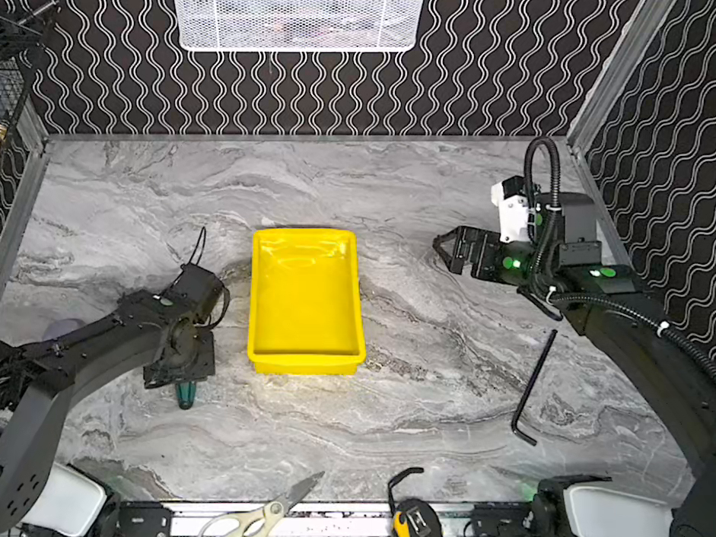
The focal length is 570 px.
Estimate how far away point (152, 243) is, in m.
1.061
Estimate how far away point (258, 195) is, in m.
1.134
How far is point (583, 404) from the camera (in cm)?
87.9
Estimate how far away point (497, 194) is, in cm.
78.7
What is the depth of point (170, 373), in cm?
77.1
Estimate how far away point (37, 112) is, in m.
1.227
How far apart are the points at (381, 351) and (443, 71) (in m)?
0.577
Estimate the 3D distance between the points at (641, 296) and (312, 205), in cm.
63.1
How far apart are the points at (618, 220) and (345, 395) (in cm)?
67.8
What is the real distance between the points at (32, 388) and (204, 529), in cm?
43.9
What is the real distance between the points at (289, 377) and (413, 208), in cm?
42.0
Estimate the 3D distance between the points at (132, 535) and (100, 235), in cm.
51.7
